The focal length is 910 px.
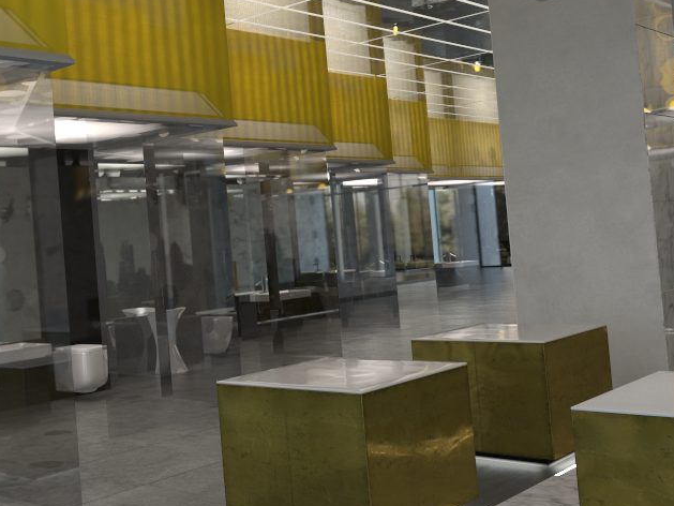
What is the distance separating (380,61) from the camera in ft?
67.0

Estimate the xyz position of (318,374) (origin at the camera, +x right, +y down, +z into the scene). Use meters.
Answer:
(-0.16, 0.94, 7.38)

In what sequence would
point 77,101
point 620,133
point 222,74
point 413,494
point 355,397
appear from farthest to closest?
point 222,74
point 620,133
point 77,101
point 413,494
point 355,397

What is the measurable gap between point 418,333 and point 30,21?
49.6 ft

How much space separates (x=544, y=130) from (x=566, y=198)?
865 millimetres

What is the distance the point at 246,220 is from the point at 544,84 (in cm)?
1061

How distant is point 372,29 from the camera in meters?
17.1

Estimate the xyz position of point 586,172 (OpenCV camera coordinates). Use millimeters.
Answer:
(2795, -962, 11896)

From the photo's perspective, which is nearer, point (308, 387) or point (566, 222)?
point (308, 387)

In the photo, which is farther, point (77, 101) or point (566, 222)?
point (566, 222)

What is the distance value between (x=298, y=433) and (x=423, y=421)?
96 cm

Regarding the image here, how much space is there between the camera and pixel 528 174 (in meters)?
12.3

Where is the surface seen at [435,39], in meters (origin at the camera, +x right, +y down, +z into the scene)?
(1.81, -4.13, 18.71)

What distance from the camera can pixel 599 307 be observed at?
469 inches

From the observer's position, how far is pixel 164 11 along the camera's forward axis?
11725mm

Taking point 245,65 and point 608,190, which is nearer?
point 608,190

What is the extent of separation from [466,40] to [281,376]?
13.3 meters

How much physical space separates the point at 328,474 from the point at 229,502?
98cm

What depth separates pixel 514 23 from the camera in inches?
481

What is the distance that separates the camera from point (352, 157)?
21202 millimetres

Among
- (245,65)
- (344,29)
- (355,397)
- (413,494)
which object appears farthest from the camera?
(344,29)

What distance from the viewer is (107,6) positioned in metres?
10.9

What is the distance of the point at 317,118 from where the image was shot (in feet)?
56.9
